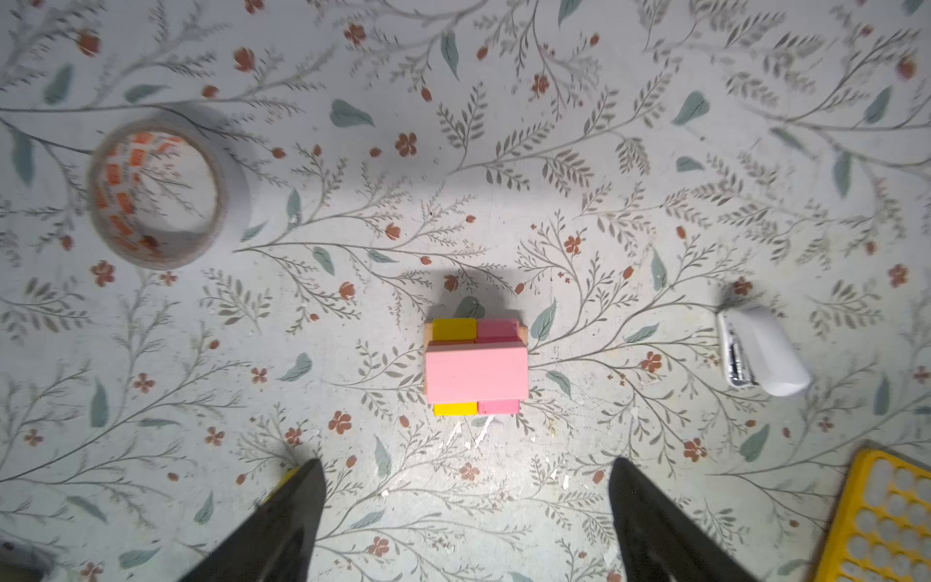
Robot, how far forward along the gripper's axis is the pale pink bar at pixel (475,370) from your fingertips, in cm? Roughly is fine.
9 centimeters or so.
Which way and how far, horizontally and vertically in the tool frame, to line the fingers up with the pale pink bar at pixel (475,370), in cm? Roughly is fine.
It's 1 centimeter to the right and 4 centimeters down in the gripper's frame.
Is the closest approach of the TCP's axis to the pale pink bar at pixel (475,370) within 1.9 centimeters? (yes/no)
no
